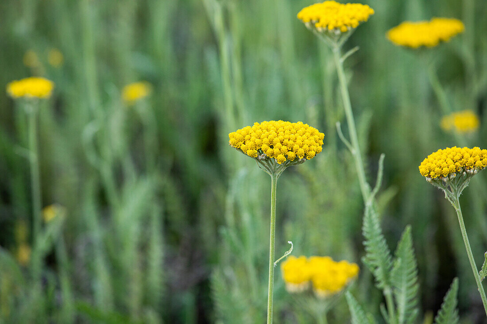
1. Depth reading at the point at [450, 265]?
0.762 meters
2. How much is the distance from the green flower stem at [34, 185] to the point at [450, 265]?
0.478 meters
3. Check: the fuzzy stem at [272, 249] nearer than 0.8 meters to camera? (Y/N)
Y
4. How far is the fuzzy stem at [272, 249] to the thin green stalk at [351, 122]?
0.138 meters
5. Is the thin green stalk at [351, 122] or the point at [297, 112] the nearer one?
the thin green stalk at [351, 122]
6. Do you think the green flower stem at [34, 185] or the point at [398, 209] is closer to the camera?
the green flower stem at [34, 185]
